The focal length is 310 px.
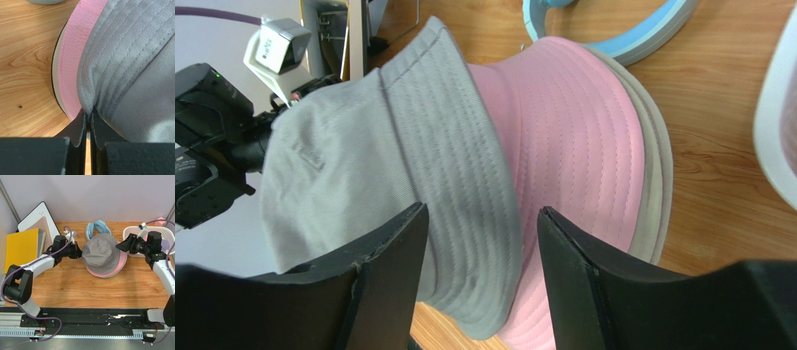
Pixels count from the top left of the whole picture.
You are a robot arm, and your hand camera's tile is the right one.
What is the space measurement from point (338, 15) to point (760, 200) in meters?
0.618

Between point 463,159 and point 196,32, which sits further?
point 196,32

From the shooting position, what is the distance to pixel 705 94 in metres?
0.291

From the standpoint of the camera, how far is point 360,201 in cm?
16.3

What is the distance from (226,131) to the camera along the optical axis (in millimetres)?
304

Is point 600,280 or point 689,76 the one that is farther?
point 689,76

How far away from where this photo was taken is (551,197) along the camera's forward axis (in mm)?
172

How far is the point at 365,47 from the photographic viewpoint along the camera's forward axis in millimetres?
489

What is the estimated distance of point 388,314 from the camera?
0.093m

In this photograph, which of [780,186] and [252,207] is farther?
[252,207]

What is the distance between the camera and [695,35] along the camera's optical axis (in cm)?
30.4

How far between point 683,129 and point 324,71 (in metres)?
0.547

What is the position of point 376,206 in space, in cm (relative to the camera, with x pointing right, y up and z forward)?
(-5.5, -1.7, 16.3)

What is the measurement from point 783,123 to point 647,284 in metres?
0.228

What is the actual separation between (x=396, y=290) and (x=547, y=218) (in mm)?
62

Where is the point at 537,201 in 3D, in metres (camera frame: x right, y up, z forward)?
(0.030, -0.015, 0.172)

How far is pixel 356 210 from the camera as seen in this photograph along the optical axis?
16.3 centimetres
